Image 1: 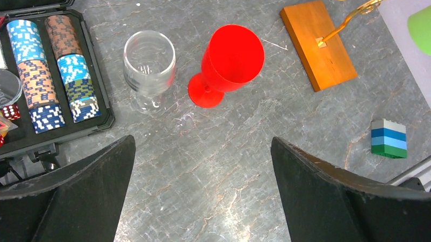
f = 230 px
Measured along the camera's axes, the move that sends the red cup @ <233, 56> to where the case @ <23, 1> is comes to 33 centimetres left, 9 centimetres up and 0 centimetres back.
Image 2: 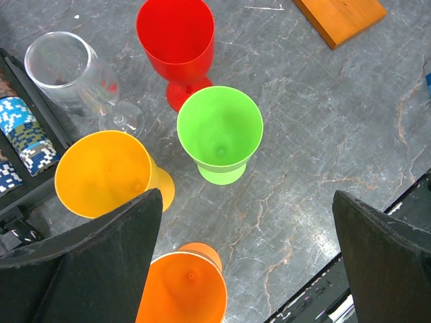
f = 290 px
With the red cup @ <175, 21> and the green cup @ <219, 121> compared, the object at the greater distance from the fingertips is the red cup.
